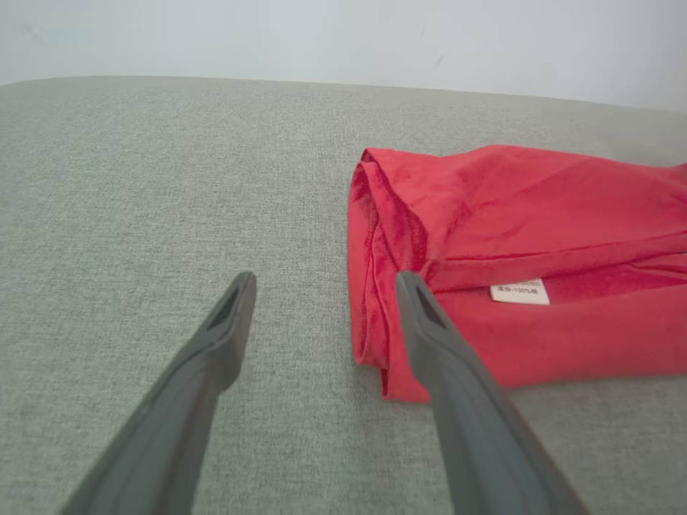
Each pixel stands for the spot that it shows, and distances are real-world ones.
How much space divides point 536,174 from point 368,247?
0.352 feet

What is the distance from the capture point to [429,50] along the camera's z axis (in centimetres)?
52.6

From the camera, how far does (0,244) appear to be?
0.163 meters

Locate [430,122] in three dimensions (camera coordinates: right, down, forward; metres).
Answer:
(0.072, -0.112, 0.296)

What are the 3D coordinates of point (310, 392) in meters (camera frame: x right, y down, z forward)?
(-0.013, 0.054, 0.135)

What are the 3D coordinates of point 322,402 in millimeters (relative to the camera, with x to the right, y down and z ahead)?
(-8, 57, 133)

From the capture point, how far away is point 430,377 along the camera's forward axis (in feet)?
0.264

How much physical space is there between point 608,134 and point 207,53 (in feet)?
1.619

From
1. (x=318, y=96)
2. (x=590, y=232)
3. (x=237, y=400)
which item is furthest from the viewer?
(x=318, y=96)

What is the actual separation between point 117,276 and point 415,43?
52.6 cm

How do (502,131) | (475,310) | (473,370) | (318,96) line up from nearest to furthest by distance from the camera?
1. (473,370)
2. (475,310)
3. (502,131)
4. (318,96)

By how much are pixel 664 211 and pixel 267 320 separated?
0.228 meters

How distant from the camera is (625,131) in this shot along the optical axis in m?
0.325

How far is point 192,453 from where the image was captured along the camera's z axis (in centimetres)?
6.2

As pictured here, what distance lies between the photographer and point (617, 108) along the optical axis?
376mm

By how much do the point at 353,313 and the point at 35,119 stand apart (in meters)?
0.306

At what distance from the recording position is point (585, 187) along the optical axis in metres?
0.202

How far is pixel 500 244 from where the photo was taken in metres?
0.168

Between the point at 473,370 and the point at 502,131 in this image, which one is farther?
the point at 502,131

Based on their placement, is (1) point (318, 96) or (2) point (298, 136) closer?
(2) point (298, 136)

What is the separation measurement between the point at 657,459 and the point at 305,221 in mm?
184

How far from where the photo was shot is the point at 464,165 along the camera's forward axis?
0.189 m
